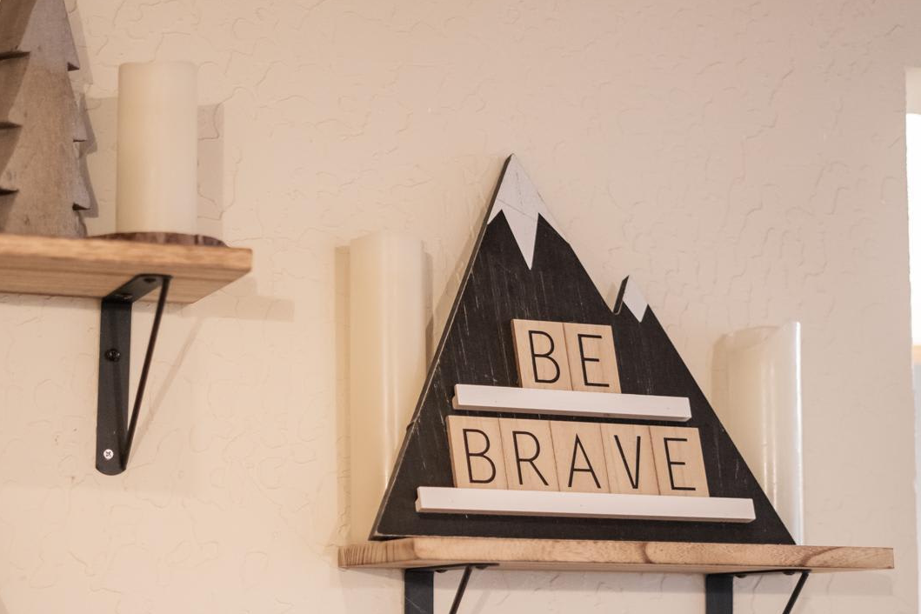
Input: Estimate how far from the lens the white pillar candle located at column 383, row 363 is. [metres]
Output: 1.54 m.
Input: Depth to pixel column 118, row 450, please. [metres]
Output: 1.51 m.
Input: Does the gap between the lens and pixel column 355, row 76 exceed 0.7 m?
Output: Yes.
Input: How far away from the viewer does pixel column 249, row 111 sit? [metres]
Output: 1.57 m.
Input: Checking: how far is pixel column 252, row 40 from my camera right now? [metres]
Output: 1.57 m.
